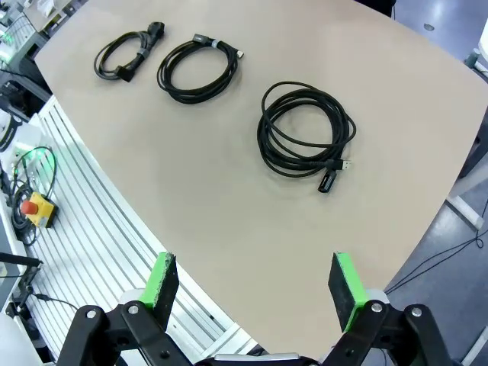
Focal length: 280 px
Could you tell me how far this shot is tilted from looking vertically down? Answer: 21°.
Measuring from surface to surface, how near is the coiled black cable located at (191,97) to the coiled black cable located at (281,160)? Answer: 2.7 inches.
